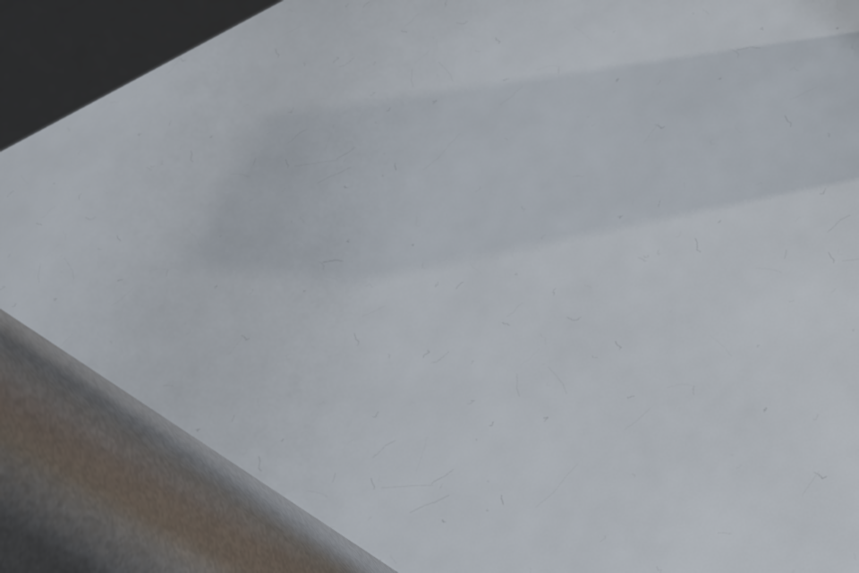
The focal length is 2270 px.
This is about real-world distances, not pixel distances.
Straight-line distance, point <344, 18> to point <250, 520>: 0.93 m.
The camera sees point <575, 337> at a depth of 1.02 m.
Seen from the camera, point <250, 520> lies at a depth of 0.32 m.
From the viewpoint of this photo, point <99, 358> is 1.15 m away.
The distance separating point <69, 441> and point <575, 337> is roughly 0.75 m.
Relative to the camera, point <814, 43> sits at a depth of 1.07 m.
The camera depth at point <91, 543> is 0.28 m.
In camera coordinates, point <69, 441> has a depth of 0.28 m.
